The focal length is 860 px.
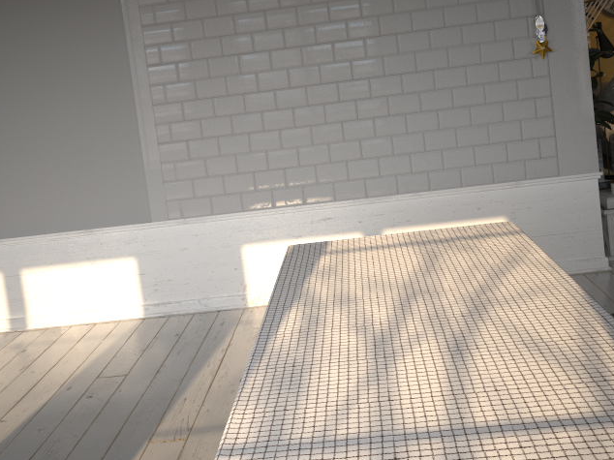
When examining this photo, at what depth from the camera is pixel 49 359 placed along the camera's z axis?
479 centimetres

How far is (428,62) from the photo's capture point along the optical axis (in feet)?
16.5

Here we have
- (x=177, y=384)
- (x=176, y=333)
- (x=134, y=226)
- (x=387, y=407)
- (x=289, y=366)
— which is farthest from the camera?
(x=134, y=226)

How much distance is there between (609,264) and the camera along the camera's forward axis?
17.5 feet

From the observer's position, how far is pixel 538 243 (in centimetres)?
524

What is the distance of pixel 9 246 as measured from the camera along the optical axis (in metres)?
5.42

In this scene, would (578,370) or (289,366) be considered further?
(289,366)

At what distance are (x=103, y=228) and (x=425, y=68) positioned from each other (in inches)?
87.1

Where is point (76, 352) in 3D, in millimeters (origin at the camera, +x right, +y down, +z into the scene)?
(-1304, 686, 4880)

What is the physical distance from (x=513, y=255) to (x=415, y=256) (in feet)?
1.00

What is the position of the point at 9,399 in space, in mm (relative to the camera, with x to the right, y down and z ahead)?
(-1453, 823, 4229)

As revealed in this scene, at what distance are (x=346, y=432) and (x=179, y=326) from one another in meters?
3.74

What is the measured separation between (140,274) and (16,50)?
1589 millimetres

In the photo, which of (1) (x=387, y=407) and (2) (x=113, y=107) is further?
(2) (x=113, y=107)

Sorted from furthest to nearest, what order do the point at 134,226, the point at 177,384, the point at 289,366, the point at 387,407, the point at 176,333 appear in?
1. the point at 134,226
2. the point at 176,333
3. the point at 177,384
4. the point at 289,366
5. the point at 387,407

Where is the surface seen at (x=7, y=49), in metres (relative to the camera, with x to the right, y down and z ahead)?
(-1.86, -1.11, 5.18)

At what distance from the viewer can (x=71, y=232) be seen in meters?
5.35

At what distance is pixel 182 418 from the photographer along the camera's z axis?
12.2 feet

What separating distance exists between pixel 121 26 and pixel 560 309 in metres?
3.82

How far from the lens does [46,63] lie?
204 inches

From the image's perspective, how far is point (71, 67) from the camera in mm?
5185

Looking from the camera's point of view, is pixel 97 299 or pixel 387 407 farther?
pixel 97 299

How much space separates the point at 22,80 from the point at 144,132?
0.83 metres
